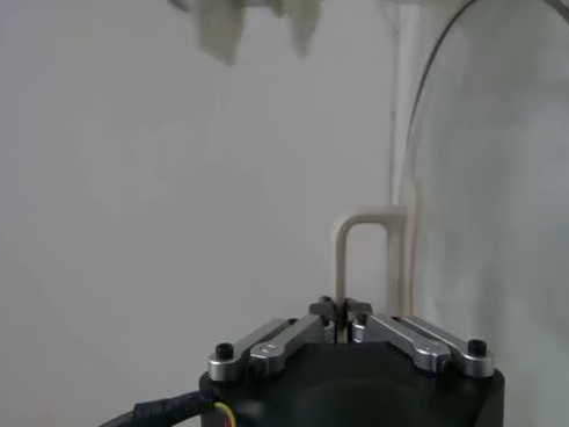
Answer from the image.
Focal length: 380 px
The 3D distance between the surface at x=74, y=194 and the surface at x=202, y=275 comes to twenty-five centimetres.
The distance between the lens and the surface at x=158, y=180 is sixty-five centimetres.
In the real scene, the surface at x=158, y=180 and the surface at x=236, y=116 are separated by seventeen centimetres, point to point.
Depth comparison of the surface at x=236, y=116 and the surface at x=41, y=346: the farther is the surface at x=41, y=346.
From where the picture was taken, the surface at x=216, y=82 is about sixty-one centimetres away.
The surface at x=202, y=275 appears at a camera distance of sixty-seven centimetres.
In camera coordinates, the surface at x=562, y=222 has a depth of seventeen centimetres.
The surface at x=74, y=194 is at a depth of sixty-six centimetres.
